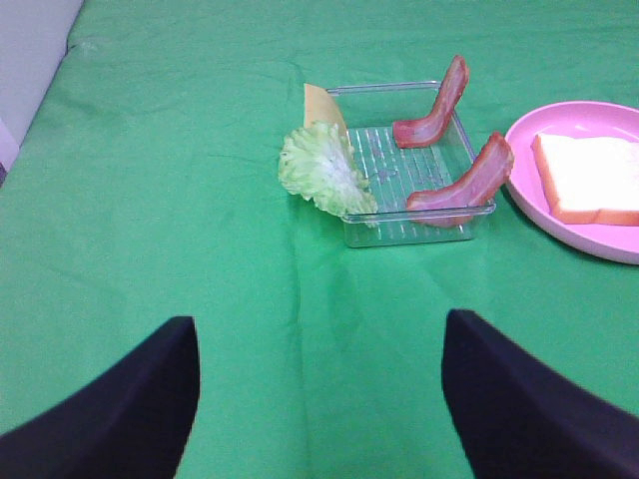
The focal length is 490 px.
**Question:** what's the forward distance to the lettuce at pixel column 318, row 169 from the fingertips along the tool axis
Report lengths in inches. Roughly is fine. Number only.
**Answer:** 13

